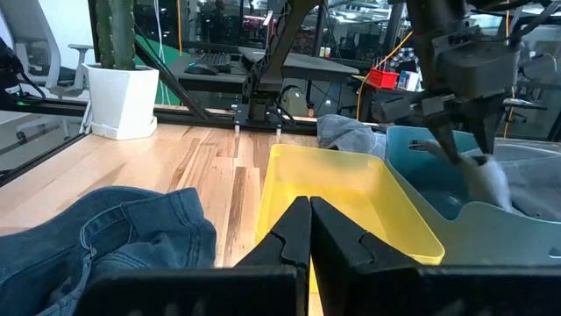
### If I draw an arrow from the gripper to the denim at [129, 228], does it point left or right?
left

### If I slice the image with a vertical cut through the gripper, which piece, left or right, would contain the denim at [129, 228]?
left

